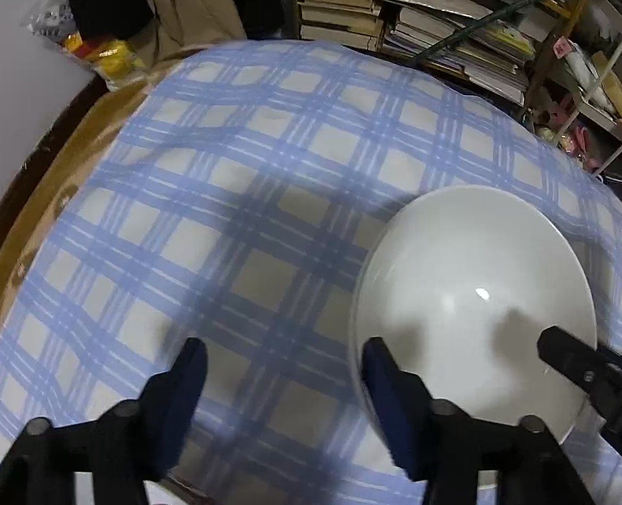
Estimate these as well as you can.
With the point at (65,404) as zero, what's the depth of the point at (140,181)?
6.0 centimeters
Quick check: how far is the point at (408,241) from the checked cloth seen at (237,213)?
10.5 centimeters
From this vantage point, how far off is the checked cloth seen at (237,213)?
19.5 centimeters
